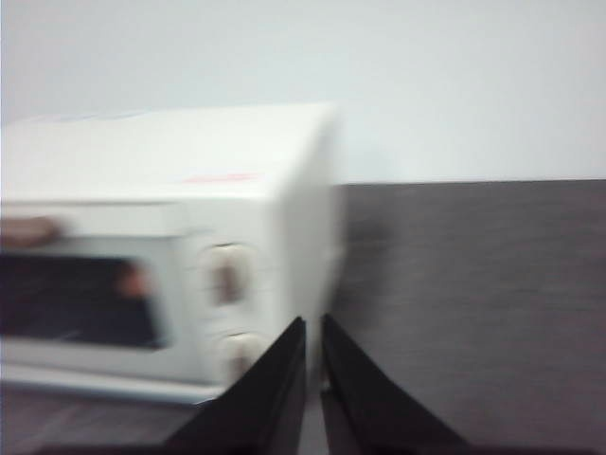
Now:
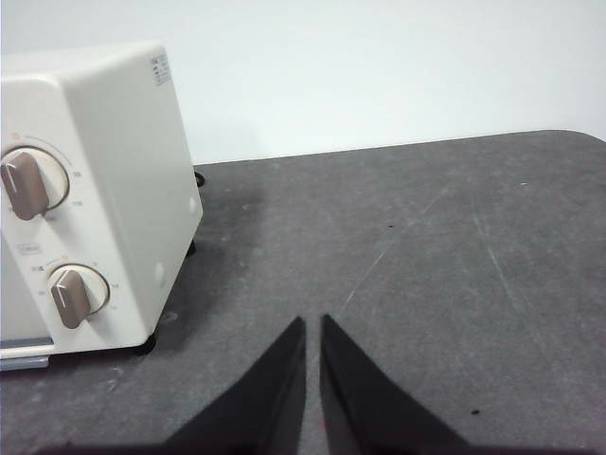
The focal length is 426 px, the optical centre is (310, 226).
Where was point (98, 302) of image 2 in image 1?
hidden
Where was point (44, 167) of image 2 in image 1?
[238, 261]
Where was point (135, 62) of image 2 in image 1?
[308, 141]
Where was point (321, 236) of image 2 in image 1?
[456, 292]
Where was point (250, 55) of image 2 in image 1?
[396, 83]
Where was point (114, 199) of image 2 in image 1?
[286, 284]
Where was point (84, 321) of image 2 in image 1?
hidden
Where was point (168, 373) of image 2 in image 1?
[309, 427]
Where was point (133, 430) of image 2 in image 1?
out of view
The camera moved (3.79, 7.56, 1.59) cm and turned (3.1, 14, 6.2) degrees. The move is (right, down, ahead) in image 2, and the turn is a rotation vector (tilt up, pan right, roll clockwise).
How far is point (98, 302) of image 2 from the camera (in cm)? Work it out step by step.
Same point in image 1: hidden, so can't triangulate
Depth by eye ≈ 27.4 cm
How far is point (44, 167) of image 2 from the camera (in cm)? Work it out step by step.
Same point in image 1: (238, 261)
Lens distortion: small
Corrected for the turn = (238, 261) rotated by (-3.1, -14, -6.2) degrees = (129, 302)
Disparity in y = 302 − 167 = 135 px
Pixels from centre = 302 − 226 = 76 px
Depth = (focal length × move down − pixels from centre × move ahead) / disparity = (426 × 7.56 − 76 × 1.59) / 135 = (3220.56 − 120.84) / 135 = 3099.72 / 135 = 23.0 cm
